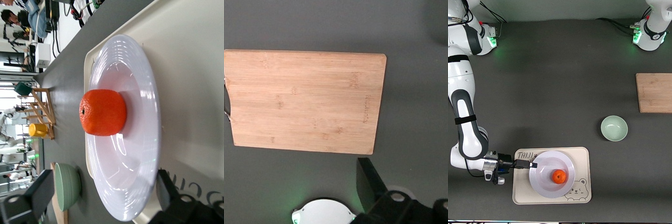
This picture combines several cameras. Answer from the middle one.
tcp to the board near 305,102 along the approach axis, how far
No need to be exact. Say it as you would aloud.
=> Thirty-seven centimetres
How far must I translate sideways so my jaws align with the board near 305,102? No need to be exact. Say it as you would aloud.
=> Right: two centimetres
